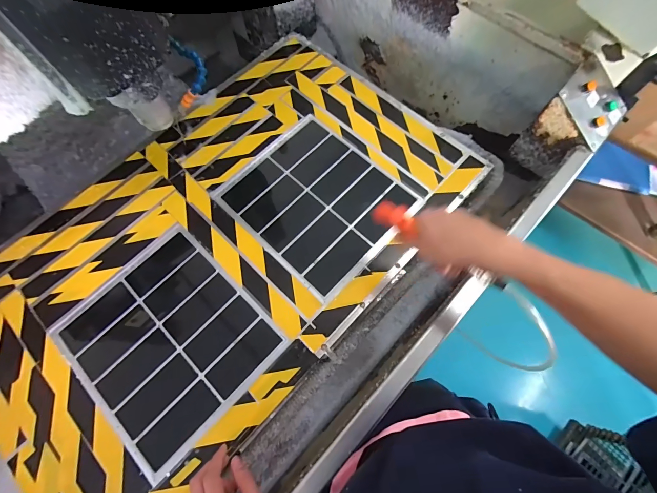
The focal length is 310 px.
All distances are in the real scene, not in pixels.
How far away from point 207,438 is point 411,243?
44.0 cm

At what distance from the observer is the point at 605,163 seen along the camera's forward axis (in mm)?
1356

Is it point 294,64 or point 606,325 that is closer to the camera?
point 606,325

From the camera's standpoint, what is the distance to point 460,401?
548mm

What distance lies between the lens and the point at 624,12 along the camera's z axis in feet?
1.58

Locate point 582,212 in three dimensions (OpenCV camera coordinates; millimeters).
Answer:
(1043, -140, 1273)

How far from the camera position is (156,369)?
1.738 ft

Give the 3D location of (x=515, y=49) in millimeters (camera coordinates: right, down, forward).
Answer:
(399, -421, 663)

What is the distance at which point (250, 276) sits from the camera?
0.57 m

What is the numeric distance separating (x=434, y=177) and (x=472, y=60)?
33.9cm

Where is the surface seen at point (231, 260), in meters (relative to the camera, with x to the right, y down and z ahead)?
(-0.183, 0.026, 0.585)

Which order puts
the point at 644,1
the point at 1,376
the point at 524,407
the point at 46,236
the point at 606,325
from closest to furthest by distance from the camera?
the point at 606,325 → the point at 644,1 → the point at 1,376 → the point at 46,236 → the point at 524,407

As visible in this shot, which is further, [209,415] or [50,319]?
[50,319]

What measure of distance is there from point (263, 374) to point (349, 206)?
1.135ft

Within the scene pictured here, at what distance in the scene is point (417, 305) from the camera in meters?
0.79

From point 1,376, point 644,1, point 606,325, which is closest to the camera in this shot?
point 606,325

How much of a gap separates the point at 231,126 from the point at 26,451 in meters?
0.68

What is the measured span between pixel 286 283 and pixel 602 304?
0.43 m

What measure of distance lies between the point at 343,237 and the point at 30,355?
582 millimetres

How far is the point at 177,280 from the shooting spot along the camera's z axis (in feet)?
3.52

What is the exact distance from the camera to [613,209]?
1.31 meters

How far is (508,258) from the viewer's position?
0.32 metres
